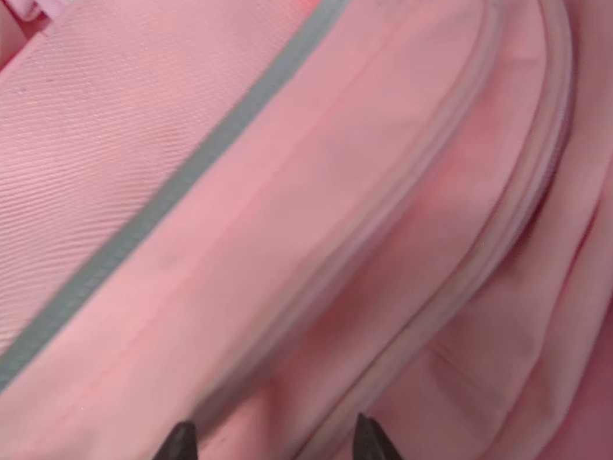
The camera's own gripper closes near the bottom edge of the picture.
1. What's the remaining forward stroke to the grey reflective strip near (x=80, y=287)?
2.5 cm
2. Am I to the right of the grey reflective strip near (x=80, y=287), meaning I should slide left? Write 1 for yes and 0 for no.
1
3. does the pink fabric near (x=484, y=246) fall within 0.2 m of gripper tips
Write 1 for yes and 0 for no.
1
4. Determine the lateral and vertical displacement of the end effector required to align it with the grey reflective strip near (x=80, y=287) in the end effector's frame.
left: 5.4 cm; up: 2.7 cm
